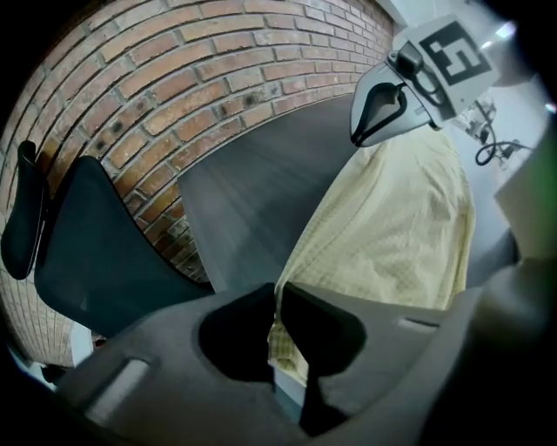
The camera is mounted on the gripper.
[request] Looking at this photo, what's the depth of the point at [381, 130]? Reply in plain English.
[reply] The estimated depth of the point at [381, 130] from the camera is 118 mm.
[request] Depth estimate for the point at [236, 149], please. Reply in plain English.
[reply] Measured from the camera, the point at [236, 149] is 310 mm away.
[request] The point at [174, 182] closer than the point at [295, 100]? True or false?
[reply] true
